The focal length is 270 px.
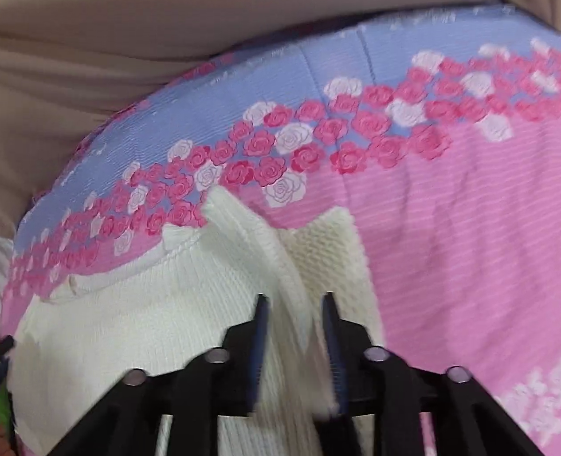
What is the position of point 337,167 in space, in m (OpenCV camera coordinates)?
(0.047, -0.051, 0.223)

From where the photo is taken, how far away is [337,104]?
250 mm

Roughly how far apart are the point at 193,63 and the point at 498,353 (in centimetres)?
57.3

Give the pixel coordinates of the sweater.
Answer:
(137,328)

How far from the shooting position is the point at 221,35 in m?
0.35

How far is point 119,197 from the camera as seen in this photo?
34.9 centimetres

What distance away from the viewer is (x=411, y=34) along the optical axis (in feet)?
0.81

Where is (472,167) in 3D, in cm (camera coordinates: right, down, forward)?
(15.0, -4.9, 17.4)

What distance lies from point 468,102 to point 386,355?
240 millimetres

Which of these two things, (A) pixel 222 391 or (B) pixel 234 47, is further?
(B) pixel 234 47

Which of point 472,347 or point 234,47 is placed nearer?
point 472,347

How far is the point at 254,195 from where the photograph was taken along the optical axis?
24.5 centimetres

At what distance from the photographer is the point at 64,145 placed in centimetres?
51.4

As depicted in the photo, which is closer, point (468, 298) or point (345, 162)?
point (468, 298)

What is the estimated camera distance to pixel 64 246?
388mm

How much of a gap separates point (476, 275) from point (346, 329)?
4.89 inches

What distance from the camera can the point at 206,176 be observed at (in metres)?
0.28

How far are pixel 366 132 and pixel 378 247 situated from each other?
10.5cm
